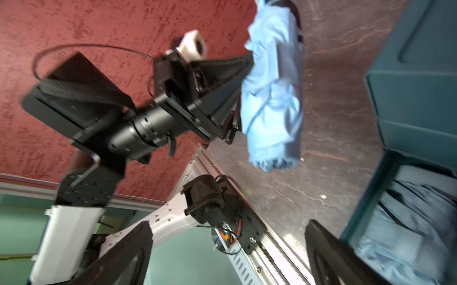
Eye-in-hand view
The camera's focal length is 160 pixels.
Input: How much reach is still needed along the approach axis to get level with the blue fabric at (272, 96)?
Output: Approximately 80 millimeters
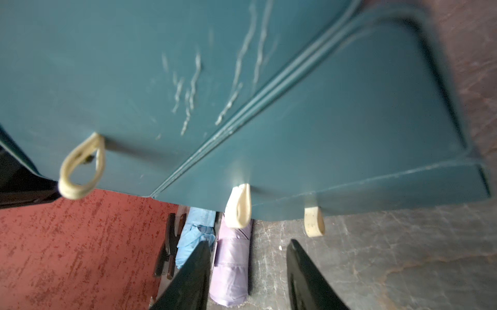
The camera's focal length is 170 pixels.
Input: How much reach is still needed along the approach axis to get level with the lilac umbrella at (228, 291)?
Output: Approximately 56 millimeters
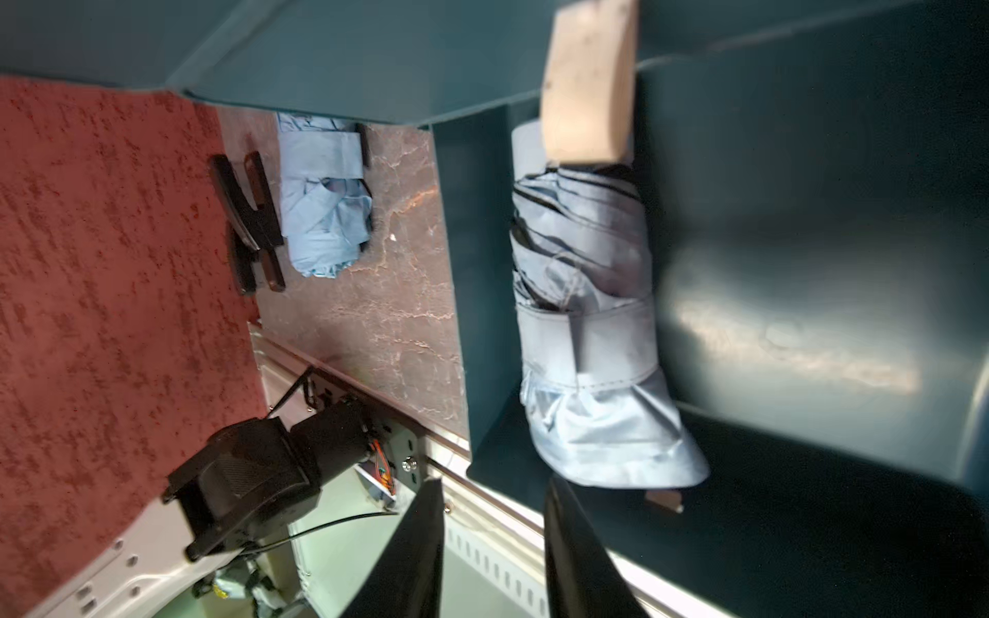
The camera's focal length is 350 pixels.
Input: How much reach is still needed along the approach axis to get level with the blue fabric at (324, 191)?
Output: Approximately 205 millimeters
